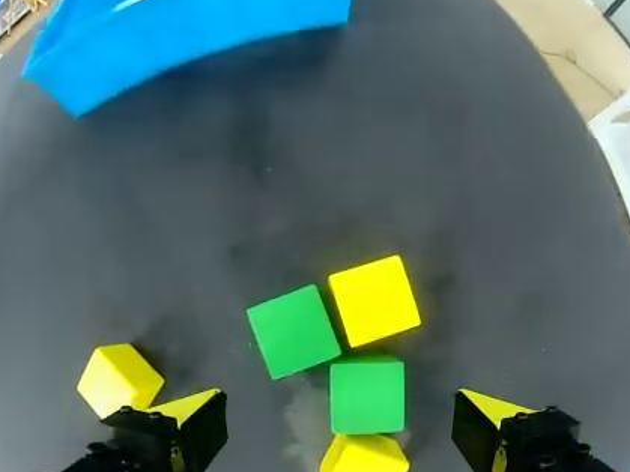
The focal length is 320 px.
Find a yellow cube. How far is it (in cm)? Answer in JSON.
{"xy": [373, 293], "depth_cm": 11.9}
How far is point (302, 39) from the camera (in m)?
0.161
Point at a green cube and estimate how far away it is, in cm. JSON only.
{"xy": [296, 338], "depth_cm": 11.7}
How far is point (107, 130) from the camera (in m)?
0.148
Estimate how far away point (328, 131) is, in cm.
15.5
